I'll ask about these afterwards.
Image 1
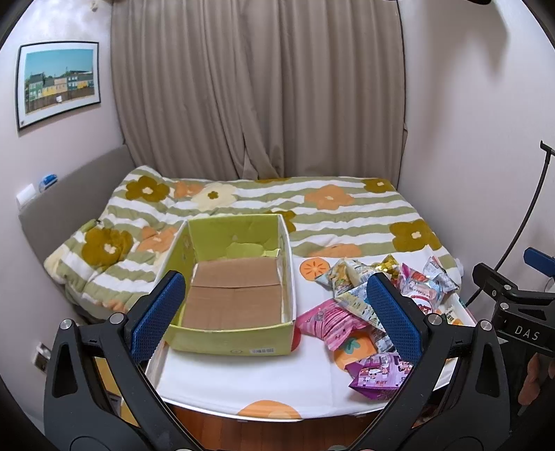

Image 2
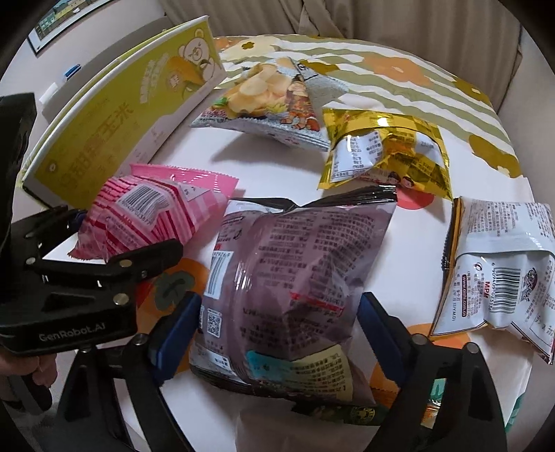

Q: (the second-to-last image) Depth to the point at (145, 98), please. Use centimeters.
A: Estimated at 113.9 cm.
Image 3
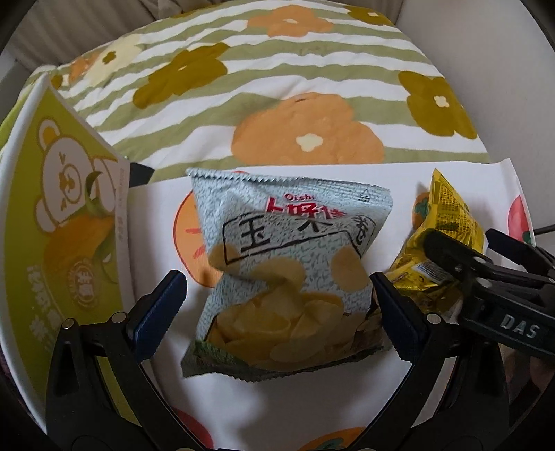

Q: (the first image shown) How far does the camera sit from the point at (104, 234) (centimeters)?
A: Somewhere near 79.9 cm.
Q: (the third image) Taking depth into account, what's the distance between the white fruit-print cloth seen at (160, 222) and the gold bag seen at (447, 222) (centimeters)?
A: Looks like 20.8 cm.
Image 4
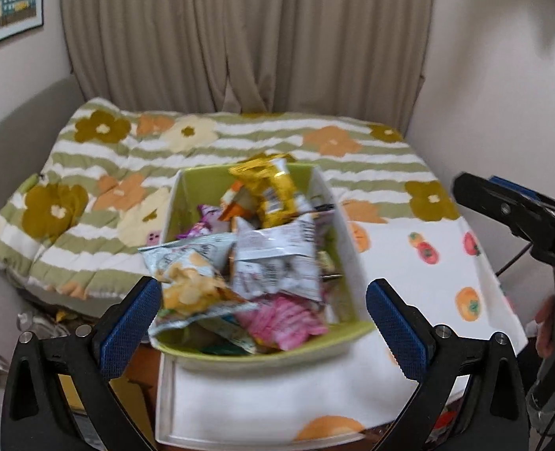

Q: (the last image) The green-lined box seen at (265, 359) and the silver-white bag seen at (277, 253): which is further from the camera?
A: The silver-white bag.
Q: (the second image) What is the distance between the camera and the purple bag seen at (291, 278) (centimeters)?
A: Estimated at 7.7 cm.
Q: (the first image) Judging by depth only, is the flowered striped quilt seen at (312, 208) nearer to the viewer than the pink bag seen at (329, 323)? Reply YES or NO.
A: NO
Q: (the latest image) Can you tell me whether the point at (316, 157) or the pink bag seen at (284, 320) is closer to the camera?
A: The pink bag seen at (284, 320) is closer.
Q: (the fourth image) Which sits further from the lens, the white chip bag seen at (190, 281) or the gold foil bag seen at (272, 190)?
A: It would be the gold foil bag.
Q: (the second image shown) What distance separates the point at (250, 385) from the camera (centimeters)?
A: The point at (250, 385) sits about 9.2 cm away.
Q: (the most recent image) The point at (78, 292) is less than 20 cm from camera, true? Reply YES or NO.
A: NO
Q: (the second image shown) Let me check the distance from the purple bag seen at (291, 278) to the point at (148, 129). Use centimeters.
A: Somewhere around 22.4 cm.
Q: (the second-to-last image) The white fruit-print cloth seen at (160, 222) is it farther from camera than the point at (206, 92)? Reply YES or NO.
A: NO
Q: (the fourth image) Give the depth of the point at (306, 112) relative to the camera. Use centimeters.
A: Roughly 135.5 cm from the viewpoint.
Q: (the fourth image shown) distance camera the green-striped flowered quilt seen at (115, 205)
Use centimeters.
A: The green-striped flowered quilt seen at (115, 205) sits about 71.0 cm away.
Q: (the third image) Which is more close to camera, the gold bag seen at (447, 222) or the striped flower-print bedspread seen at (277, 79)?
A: That would be the gold bag.
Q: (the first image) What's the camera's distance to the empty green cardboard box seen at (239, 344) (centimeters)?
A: 30.5 cm, roughly.
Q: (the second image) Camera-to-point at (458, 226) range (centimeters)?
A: The camera is 12.0 cm from the point at (458, 226).
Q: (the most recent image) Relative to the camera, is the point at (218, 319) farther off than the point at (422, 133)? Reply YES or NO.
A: NO
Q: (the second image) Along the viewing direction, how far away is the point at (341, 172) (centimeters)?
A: Looks like 13.5 cm.
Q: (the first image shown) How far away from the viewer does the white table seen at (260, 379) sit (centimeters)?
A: Around 31.2 cm.
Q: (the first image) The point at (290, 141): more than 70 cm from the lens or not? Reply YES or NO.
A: YES
